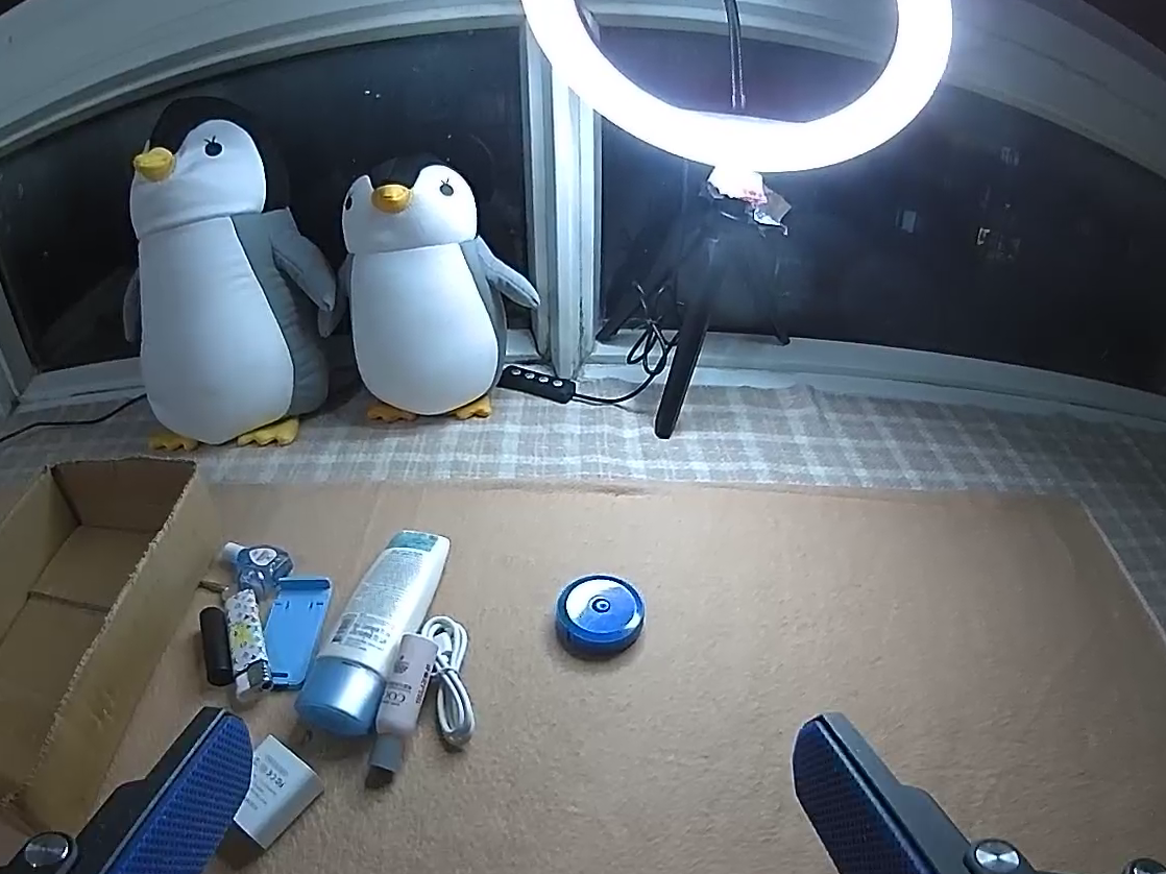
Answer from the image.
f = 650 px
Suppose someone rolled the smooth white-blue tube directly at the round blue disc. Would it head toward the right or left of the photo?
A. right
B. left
A.
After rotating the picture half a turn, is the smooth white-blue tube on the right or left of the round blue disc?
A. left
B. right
B.
